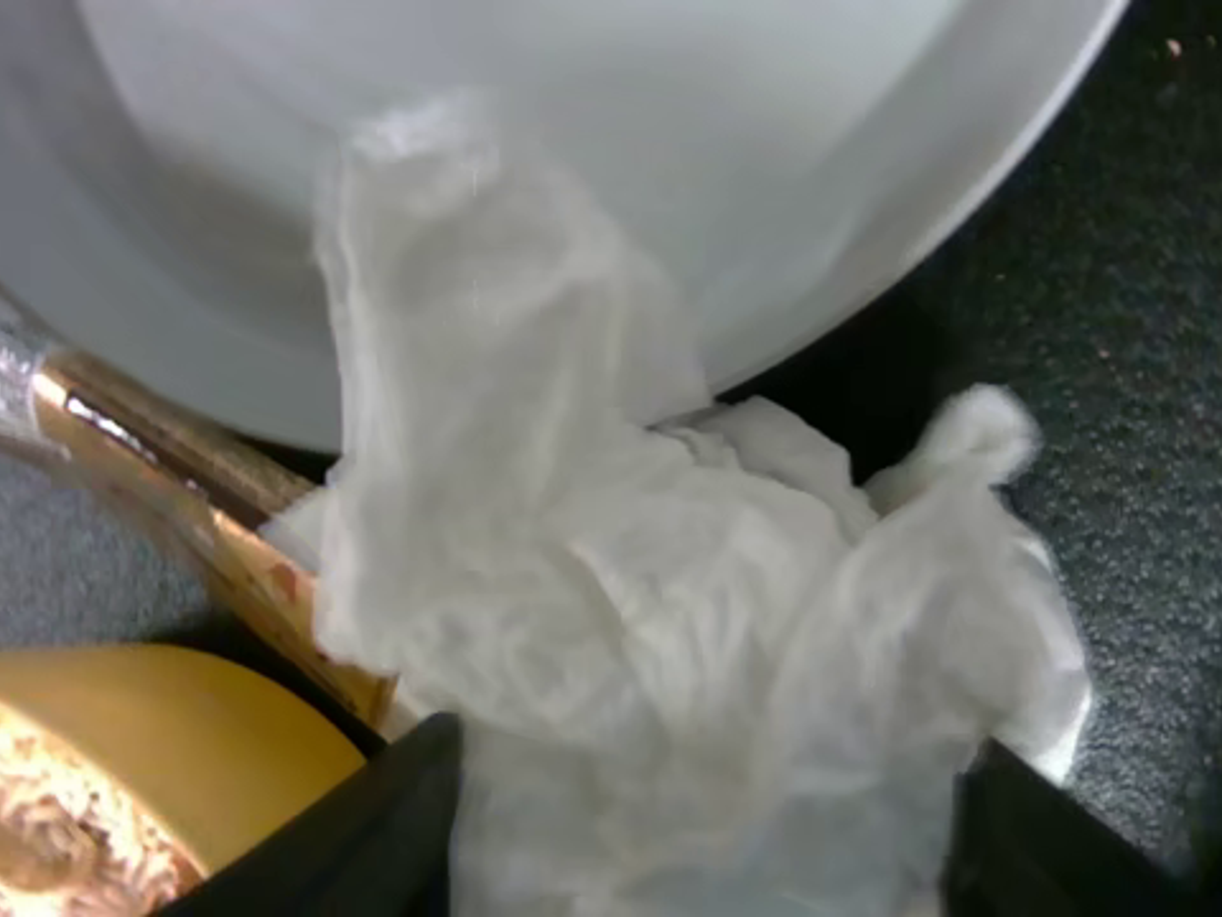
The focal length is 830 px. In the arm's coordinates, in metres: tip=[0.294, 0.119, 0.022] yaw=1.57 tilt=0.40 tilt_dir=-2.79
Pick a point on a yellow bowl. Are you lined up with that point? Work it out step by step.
Yellow bowl: pixel (225, 755)
Spot straight below the gripper: (693, 758)
Offset right in the image ≈ -0.058 m
Offset up in the image ≈ -0.003 m
Image right, in the arm's axes = (cos(yaw), sin(yaw)) = (cos(1.57), sin(1.57)) = (0.001, 1.000)
Image up, in the arm's axes = (-sin(yaw), cos(yaw)) = (-1.000, 0.001)
Move = offset right × image right + offset up × image up = -0.058 × (0.001, 1.000) + (-0.003) × (-1.000, 0.001) = (0.003, -0.058) m
New position = tip + move = (0.294, 0.119) + (0.003, -0.058) = (0.297, 0.061) m
Distance to move = √(0.003² + (-0.058)²) = 0.058 m
Lined up (within 0.02 m)? 0.058 ≥ 0.02, so no
